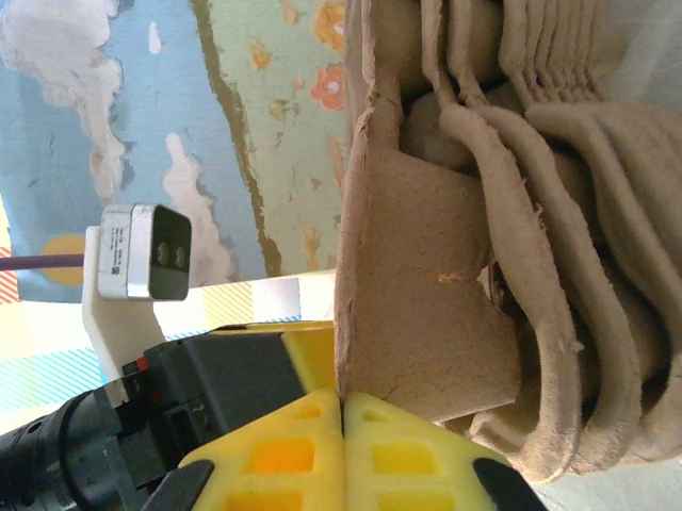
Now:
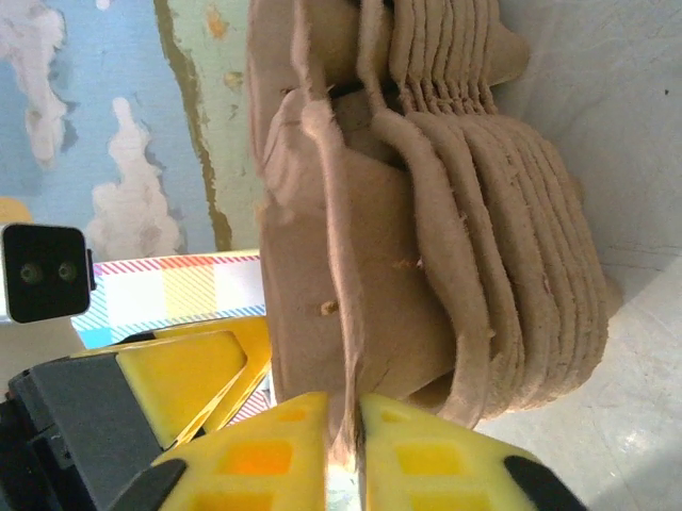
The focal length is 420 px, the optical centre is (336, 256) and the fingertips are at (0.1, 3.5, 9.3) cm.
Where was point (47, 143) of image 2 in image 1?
[108, 181]
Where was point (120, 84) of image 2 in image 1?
[173, 121]
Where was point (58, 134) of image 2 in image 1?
[117, 173]
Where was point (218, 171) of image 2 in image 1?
[267, 199]
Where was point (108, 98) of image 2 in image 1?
[161, 135]
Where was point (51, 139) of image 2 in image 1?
[112, 178]
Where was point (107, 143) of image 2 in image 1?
[161, 178]
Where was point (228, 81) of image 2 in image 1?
[273, 109]
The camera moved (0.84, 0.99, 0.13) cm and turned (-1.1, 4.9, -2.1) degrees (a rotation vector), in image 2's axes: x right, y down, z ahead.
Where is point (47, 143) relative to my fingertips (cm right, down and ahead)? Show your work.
Match in image 1: (108, 181)
Lens distortion: small, but the point shifts too little to triangulate reliably
Estimated depth ≈ 24.8 cm
Right of the camera ≈ -17.3 cm
Down from the camera ≈ -6.8 cm
From the fingertips = (right, down, depth) - fingertips = (-17.3, -6.8, 24.8) - (0.1, 3.5, 9.3) = (-17.4, -10.3, 15.5) cm
Between the fingers? no
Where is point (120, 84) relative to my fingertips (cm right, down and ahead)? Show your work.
Match in image 1: (173, 121)
Lens distortion: small
With the camera's turn undone = (173, 121) rotated by (1.1, -4.9, 2.1) degrees = (134, 100)
Disparity in y = 100 - 84 = 16 px
Pixels from centre = 100 - 256 = -156 px
Depth = (focal length · move down - pixels from centre · move ahead) / disparity = (420 · 0.99 - (-156) · 0.13) / 16 = (415.8 - (-20.28)) / 16 = 436.08 / 16 = 27.3 cm
Right of the camera ≈ -14.2 cm
Down from the camera ≈ -11.3 cm
From the fingertips = (right, down, depth) - fingertips = (-14.2, -11.3, 27.3) - (0.1, 3.5, 9.3) = (-14.3, -14.8, 18.0) cm
Between the fingers? no
